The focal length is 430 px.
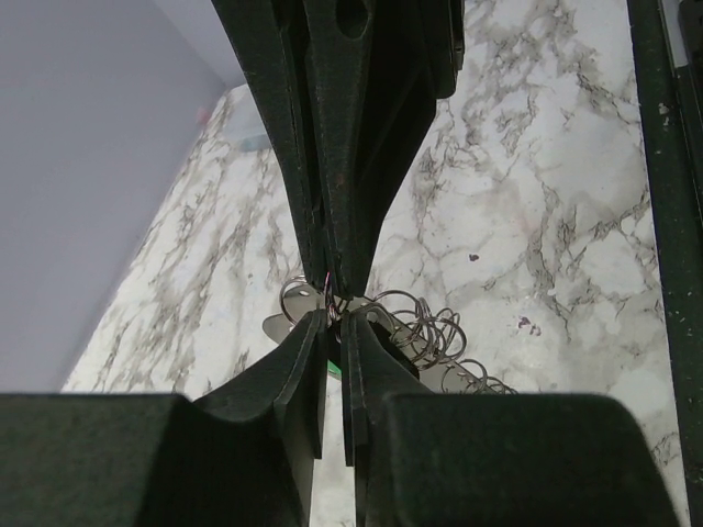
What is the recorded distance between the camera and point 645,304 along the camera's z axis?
0.304 m

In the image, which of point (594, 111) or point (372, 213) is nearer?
point (372, 213)

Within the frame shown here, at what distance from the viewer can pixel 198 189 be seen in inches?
28.25

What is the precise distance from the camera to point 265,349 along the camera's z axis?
1.493ft

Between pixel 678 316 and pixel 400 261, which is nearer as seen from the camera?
pixel 678 316

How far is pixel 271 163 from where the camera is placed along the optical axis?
2.124 feet

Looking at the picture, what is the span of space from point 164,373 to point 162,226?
29.4cm

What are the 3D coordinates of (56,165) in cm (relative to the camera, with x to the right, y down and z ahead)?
(-43.6, -15.1, 62.1)

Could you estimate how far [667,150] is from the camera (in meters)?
0.361

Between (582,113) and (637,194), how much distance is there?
11.5 centimetres

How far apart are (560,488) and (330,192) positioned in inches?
4.11

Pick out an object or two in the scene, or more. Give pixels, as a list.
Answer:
- keyring (299, 294)
- green key (333, 367)

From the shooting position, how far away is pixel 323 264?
13.8cm

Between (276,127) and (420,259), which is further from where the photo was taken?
(420,259)

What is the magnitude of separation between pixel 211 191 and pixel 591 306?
57.3 cm

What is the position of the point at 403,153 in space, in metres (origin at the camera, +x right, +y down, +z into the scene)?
(0.017, -0.041, 0.154)

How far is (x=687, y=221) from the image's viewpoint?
32.4cm

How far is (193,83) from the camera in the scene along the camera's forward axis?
0.843m
